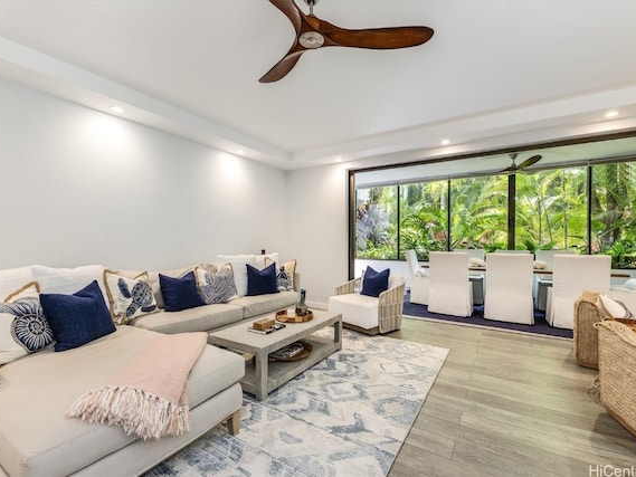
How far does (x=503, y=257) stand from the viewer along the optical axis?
427 centimetres

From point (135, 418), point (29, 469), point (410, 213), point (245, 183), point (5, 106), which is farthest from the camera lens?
point (410, 213)

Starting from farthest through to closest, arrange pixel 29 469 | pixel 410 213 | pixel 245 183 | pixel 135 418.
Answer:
pixel 410 213 > pixel 245 183 > pixel 135 418 > pixel 29 469

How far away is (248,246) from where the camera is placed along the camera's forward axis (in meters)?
5.03

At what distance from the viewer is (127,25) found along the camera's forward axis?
2.17 m

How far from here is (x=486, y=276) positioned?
4.49m

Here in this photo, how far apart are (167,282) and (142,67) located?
2.06 m

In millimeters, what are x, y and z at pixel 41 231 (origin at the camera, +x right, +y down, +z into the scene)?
(-2525, -62, 2817)

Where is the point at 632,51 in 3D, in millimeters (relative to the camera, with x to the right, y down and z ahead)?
(2562, -1521, 2419)

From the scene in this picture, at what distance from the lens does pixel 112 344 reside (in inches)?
85.2

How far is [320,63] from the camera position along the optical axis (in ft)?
8.57

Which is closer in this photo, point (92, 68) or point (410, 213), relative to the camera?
point (92, 68)

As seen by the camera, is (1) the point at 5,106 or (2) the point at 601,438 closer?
(2) the point at 601,438

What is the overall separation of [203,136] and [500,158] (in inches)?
215

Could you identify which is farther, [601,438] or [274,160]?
[274,160]

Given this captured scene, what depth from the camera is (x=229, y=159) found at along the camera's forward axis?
471cm

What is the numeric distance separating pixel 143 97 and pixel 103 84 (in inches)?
15.5

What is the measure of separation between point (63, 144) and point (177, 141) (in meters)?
1.26

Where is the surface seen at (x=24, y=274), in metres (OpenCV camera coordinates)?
(-2.27, 0.28, 2.38)

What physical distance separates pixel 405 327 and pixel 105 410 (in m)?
3.54

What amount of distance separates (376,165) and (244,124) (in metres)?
2.21

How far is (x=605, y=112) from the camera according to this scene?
10.6 feet

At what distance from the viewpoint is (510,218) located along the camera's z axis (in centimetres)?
604
